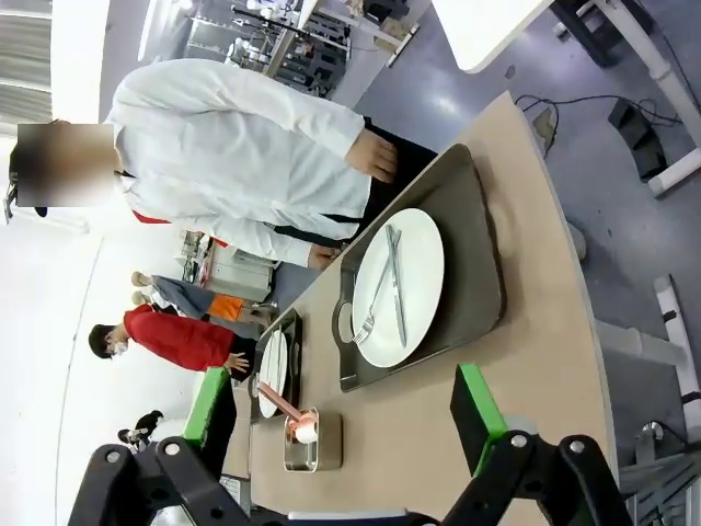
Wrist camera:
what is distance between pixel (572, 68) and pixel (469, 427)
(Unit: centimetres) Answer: roughly 176 cm
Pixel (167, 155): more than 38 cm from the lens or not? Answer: yes
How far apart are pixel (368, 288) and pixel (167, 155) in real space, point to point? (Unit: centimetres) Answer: roughly 52 cm
